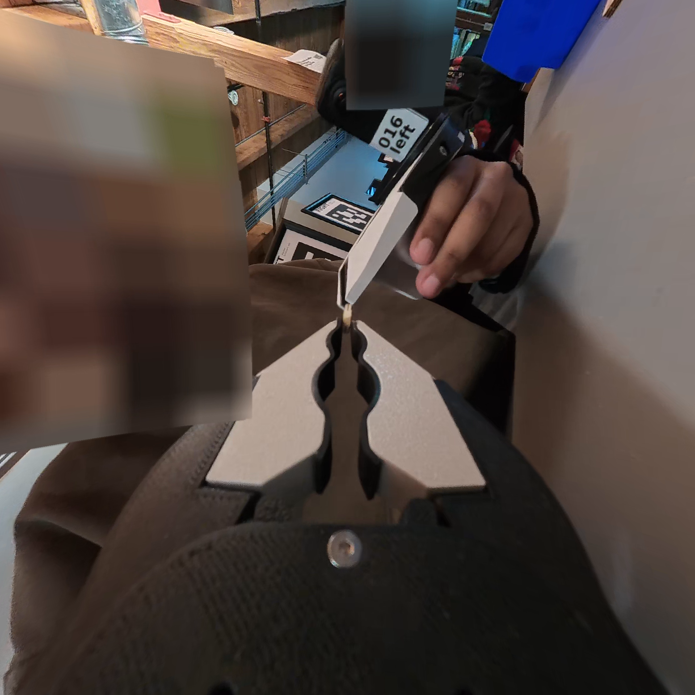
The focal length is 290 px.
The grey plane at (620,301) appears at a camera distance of 125 millimetres.
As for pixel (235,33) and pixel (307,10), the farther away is pixel (307,10).
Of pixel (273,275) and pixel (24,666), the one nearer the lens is pixel (24,666).
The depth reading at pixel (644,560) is 80 millimetres.
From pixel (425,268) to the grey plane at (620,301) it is 92 millimetres.
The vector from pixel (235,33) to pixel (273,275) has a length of 3972 millimetres.
